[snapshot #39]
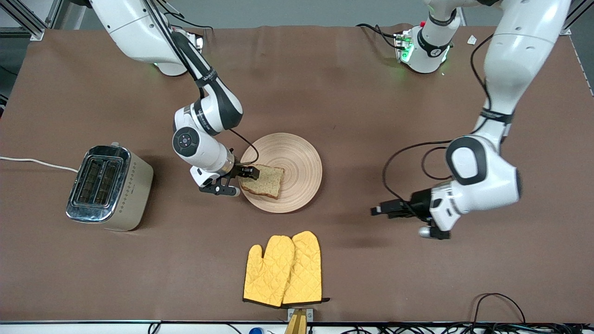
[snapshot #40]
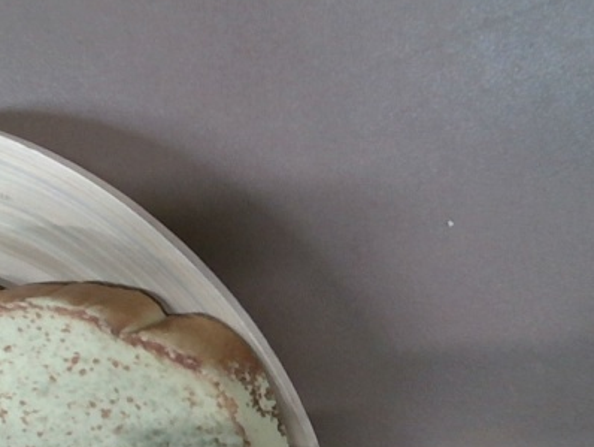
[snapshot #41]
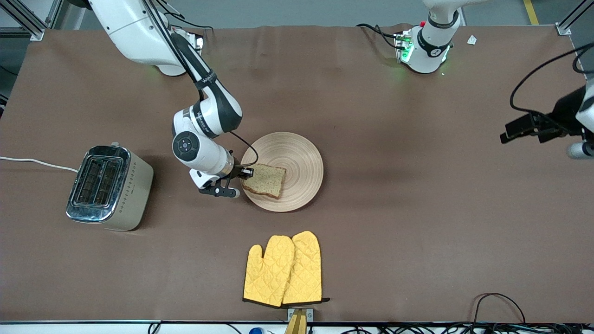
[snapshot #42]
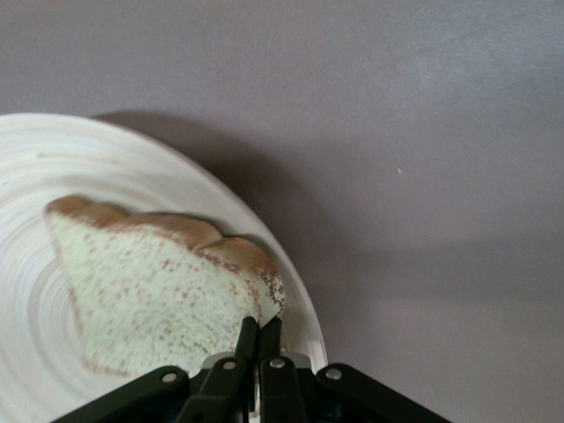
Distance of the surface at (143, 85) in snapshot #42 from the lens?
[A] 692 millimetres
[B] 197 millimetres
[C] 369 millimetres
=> B
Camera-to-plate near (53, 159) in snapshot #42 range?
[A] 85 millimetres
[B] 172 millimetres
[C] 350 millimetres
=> B
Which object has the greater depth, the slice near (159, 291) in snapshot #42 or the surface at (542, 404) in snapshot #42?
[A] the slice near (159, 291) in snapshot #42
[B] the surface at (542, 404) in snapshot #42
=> B
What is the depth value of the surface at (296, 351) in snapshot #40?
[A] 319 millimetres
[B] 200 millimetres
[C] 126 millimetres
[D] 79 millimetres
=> B
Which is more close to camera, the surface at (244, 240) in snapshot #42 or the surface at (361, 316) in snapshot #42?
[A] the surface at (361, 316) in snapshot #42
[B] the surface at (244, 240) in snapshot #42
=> B
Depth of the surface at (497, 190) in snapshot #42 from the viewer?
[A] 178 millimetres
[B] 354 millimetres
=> A
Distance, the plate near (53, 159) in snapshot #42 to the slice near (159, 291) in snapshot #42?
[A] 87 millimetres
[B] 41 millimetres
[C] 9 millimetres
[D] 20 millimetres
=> A
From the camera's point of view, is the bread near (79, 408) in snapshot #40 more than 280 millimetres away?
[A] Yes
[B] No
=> B
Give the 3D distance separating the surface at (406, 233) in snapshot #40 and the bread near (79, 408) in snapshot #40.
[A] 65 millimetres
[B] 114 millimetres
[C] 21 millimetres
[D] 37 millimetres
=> B
